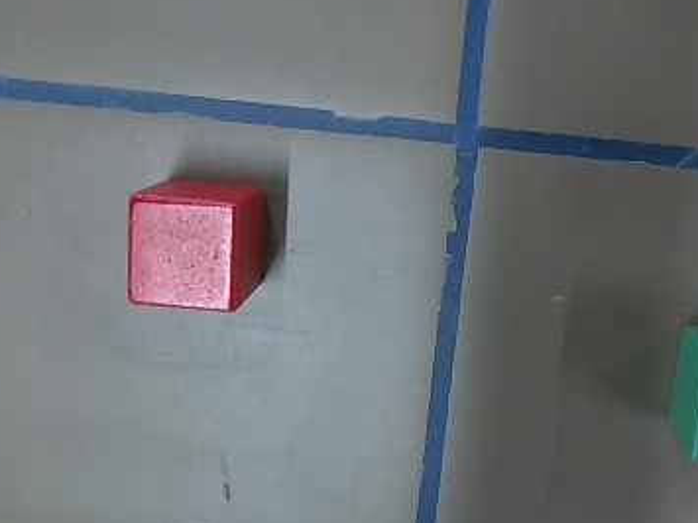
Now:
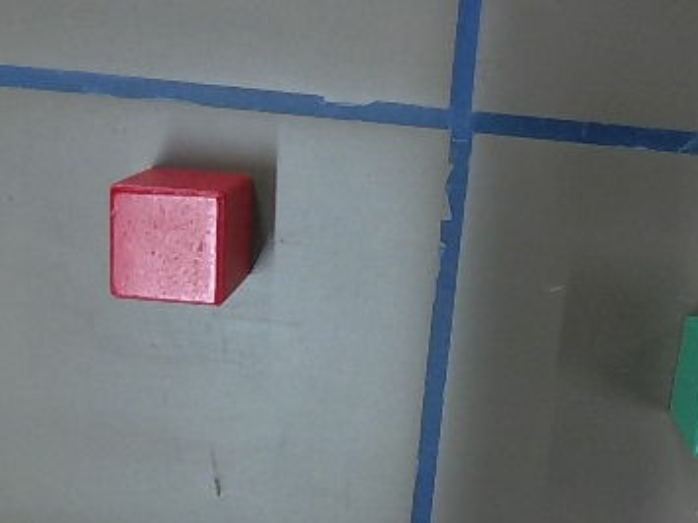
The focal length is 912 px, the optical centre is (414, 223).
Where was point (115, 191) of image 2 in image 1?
[134, 201]
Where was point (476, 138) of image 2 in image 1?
[481, 152]
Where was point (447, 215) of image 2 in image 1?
[452, 226]
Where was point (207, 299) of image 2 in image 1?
[221, 306]
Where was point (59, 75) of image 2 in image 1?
[80, 90]
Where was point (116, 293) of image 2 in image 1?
[133, 300]
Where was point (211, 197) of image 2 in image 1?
[226, 207]
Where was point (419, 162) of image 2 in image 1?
[426, 175]
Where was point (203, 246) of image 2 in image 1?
[218, 254]
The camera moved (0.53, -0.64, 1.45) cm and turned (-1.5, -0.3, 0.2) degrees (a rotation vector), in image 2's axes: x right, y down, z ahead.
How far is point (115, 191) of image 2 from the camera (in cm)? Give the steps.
Same point in image 1: (134, 201)
Lens distortion: small
With the camera's turn undone = (134, 201) rotated by (1.5, 0.3, -0.2) degrees = (139, 178)
Disparity in x = 139 - 115 = 24 px
Pixels from centre = 139 - 414 = -275 px
Depth = (focal length × move right - pixels from centre × move ahead) / disparity = (912 × 0.53 - (-275) × 1.45) / 24 = (483.36 - (-398.75)) / 24 = 882.11 / 24 = 36.8 cm
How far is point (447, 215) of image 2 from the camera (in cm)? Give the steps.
Same point in image 1: (452, 226)
Lens distortion: small
With the camera's turn undone = (452, 226) rotated by (1.5, 0.3, -0.2) degrees = (457, 202)
Disparity in y = 202 - 215 = -13 px
Pixels from centre = 202 - 223 = -21 px
Depth = (focal length × move down - pixels from centre × move ahead) / disparity = (912 × (-0.64) - (-21) × 1.45) / (-13) = (-583.68 - (-30.45)) / (-13) = -553.23 / (-13) = 42.6 cm
